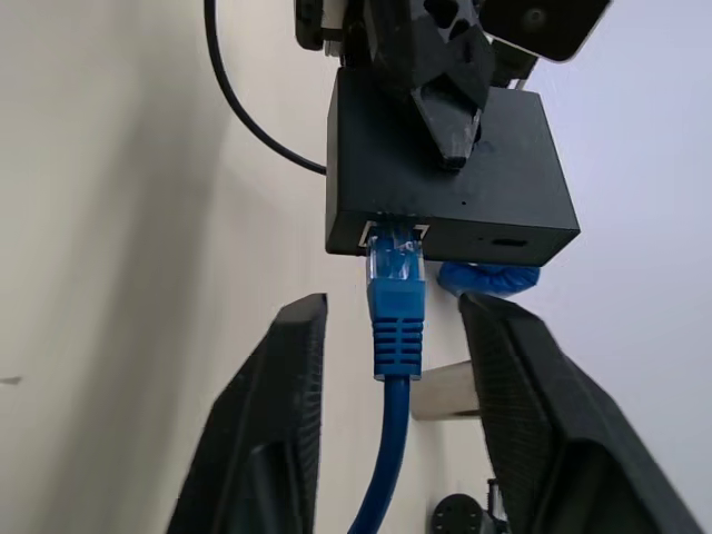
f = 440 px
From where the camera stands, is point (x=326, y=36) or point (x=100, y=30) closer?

Going with point (x=326, y=36).

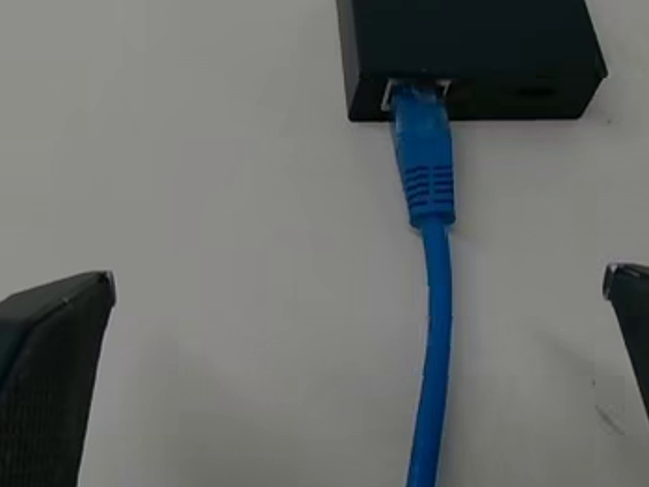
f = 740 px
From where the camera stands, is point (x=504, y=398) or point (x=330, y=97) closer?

Going with point (x=504, y=398).

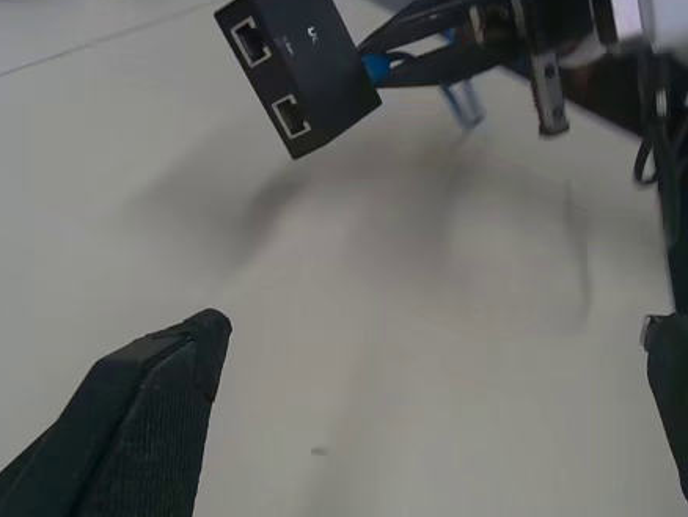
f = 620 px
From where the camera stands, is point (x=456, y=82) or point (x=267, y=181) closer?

Going with point (x=456, y=82).

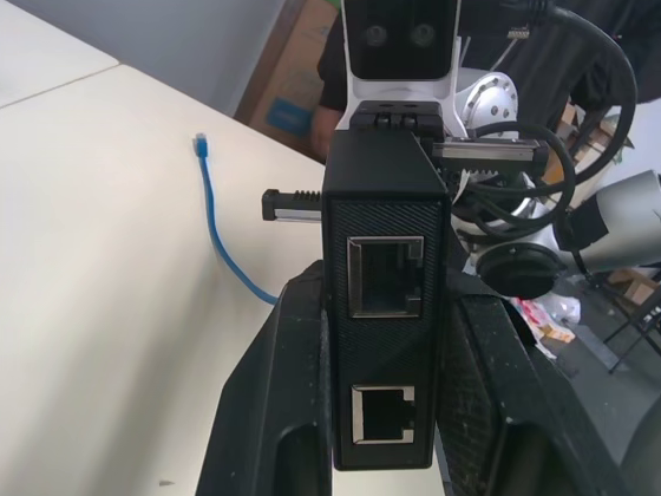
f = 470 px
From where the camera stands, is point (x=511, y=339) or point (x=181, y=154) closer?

Going with point (x=511, y=339).

